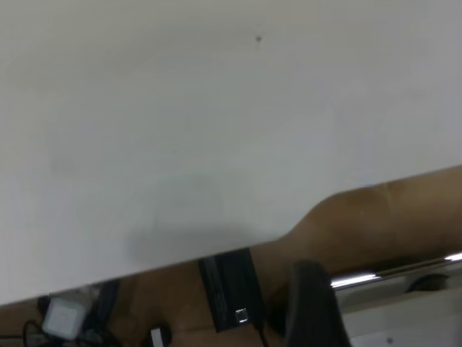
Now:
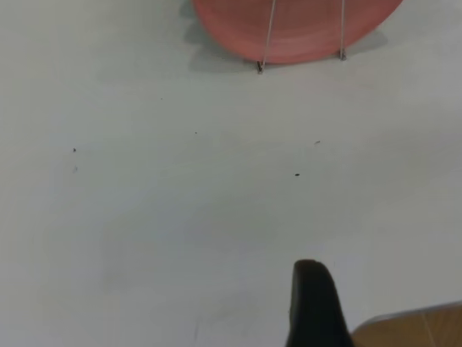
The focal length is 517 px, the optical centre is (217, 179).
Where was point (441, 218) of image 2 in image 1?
[411, 85]
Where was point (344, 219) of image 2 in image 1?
[309, 90]
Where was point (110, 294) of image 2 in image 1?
[60, 184]
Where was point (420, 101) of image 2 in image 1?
out of view
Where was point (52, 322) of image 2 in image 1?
[1, 217]
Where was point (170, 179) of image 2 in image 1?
[111, 46]
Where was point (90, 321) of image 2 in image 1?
[42, 213]
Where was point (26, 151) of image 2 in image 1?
out of view
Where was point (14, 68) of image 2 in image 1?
out of view
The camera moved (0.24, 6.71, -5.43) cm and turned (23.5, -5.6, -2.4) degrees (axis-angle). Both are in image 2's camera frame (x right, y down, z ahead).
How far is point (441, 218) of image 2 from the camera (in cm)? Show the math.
In image 1: (411, 85)
Lens distortion: small
Corrected for the turn = (411, 85) rotated by (-23.5, 5.6, 2.4) degrees = (474, 311)
Parallax in y = 311 - 218 = 93 px
Pixels from centre = 311 - 179 = 132 px
Depth = (focal length · move down - pixels from centre · move ahead) / parallax = (517 · 6.71 - 132 · (-5.43)) / 93 = (3469.07 - (-716.76)) / 93 = 4185.83 / 93 = 45.0 cm
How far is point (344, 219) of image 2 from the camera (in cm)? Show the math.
In image 1: (309, 90)
Lens distortion: small
Corrected for the turn = (309, 90) rotated by (-23.5, 5.6, 2.4) degrees = (364, 311)
Parallax in y = 311 - 219 = 92 px
Pixels from centre = 311 - 179 = 132 px
Depth = (focal length · move down - pixels from centre · move ahead) / parallax = (517 · 6.71 - 132 · (-5.43)) / 92 = (3469.07 - (-716.76)) / 92 = 4185.83 / 92 = 45.5 cm
